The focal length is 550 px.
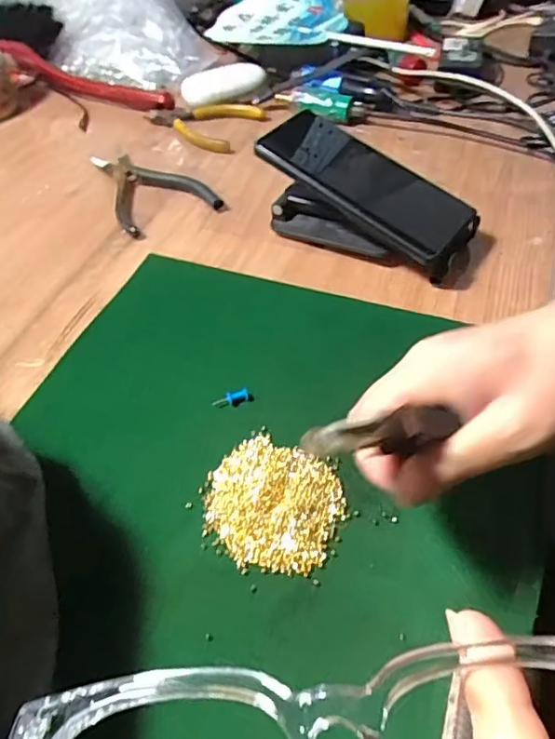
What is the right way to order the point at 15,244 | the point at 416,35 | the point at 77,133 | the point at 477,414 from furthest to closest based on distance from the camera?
the point at 416,35, the point at 77,133, the point at 15,244, the point at 477,414

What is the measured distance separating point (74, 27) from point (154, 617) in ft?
2.379

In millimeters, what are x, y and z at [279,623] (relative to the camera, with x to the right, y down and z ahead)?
(1, 122, 265)

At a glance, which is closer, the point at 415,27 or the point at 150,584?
the point at 150,584

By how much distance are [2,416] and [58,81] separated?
0.476 metres

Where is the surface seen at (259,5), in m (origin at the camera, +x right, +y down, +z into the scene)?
(-0.022, -0.433, 0.658)

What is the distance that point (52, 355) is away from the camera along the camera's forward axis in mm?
386

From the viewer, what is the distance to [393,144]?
54.1 centimetres

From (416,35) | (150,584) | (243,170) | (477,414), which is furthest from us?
(416,35)

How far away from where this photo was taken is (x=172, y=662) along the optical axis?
0.840ft

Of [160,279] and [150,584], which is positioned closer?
[150,584]

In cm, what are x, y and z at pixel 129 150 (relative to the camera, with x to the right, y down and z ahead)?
(-14.9, -22.1, 55.9)

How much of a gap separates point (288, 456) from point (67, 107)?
1.797ft

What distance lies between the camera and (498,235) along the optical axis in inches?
17.48

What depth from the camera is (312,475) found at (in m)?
0.308

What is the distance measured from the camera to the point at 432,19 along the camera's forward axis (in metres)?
0.736

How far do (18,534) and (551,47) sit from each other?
708 millimetres

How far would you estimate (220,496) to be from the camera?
11.97 inches

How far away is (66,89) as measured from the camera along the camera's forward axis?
650 mm

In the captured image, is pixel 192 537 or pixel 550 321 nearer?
pixel 550 321

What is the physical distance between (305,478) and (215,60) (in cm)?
53.0

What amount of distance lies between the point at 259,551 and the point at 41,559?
105 mm

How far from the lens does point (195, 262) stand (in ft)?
1.444
